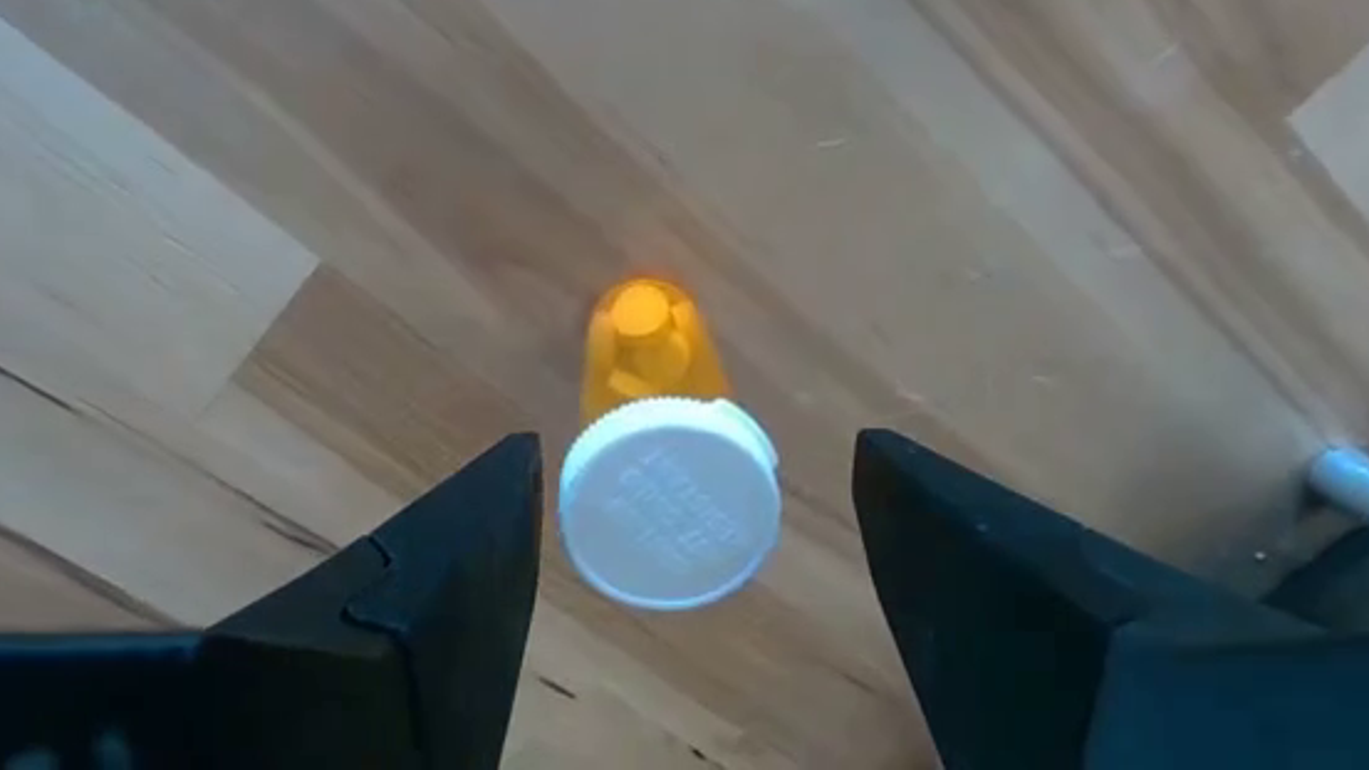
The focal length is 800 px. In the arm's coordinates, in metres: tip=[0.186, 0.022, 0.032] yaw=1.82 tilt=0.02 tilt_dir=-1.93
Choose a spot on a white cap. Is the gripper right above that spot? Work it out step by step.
White cap: at (672, 464)
Going straight down, the gripper lands at: (711, 463)
Gap right in the picture ≈ -0.007 m
Gap up in the picture ≈ 0.011 m
Picture right, in the arm's axes = (cos(yaw), sin(yaw)) = (cos(1.82), sin(1.82)) = (-0.247, 0.969)
Picture up, in the arm's axes = (-sin(yaw), cos(yaw)) = (-0.969, -0.247)
Move = gap right * picture right + gap up * picture up = -0.007 * (-0.247, 0.969) + 0.011 * (-0.969, -0.247) = (-0.009, -0.009) m
New position = tip + move = (0.186, 0.022) + (-0.009, -0.009) = (0.177, 0.013) m
Distance to move = sqrt((-0.009)^2 + (-0.009)^2) = 0.013 m
Lined up (within 0.02 m)? 0.013 < 0.02, so yes
